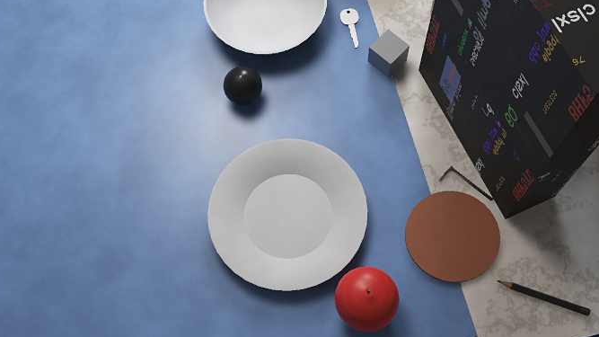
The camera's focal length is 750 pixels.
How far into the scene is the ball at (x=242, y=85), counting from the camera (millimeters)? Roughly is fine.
about 799 mm
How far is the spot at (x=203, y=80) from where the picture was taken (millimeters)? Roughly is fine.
about 849 mm
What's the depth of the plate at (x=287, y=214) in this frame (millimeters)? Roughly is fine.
about 781 mm
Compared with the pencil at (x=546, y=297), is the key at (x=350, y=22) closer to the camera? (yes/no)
no
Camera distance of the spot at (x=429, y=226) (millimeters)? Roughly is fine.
about 769 mm
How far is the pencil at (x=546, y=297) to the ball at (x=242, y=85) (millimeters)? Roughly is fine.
about 379 mm
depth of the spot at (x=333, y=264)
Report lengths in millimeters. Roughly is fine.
about 749 mm
